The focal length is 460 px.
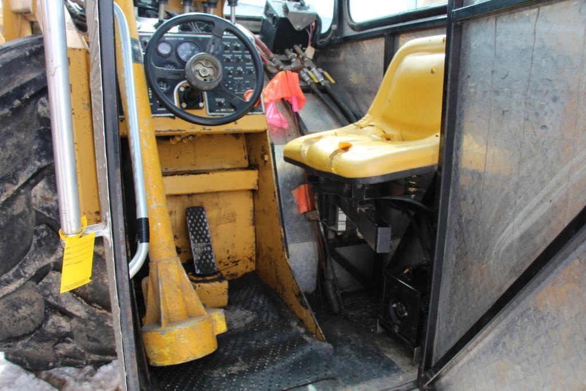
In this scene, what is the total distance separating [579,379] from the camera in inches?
39.4

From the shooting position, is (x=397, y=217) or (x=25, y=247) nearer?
(x=25, y=247)

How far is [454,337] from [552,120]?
2.23 ft

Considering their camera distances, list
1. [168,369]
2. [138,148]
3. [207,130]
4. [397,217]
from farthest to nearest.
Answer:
[397,217]
[207,130]
[168,369]
[138,148]

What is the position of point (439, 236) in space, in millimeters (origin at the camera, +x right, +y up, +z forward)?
(434, -120, 1361)

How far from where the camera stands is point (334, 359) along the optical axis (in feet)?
5.61

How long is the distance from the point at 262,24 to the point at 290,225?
4.95 feet

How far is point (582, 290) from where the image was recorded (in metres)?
0.97

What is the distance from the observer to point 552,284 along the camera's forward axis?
3.40ft

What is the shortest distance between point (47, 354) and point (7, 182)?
0.50 metres

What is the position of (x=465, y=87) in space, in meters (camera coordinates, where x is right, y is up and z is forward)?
(0.47, 0.29, 1.25)

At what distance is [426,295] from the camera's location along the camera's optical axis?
64.0 inches

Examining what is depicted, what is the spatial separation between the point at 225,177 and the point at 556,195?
142cm

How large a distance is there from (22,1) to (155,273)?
877 millimetres

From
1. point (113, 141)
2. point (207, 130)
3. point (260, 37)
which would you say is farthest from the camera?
point (260, 37)

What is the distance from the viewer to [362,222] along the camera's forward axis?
5.88 ft

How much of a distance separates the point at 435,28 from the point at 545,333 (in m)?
1.55

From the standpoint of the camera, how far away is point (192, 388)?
58.6 inches

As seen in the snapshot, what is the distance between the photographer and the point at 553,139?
1010mm

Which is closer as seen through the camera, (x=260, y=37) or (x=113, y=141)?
(x=113, y=141)

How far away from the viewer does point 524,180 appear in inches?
43.1

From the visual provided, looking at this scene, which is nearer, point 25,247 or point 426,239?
point 25,247

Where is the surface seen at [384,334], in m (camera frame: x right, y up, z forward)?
(0.38, -0.58, 1.93)
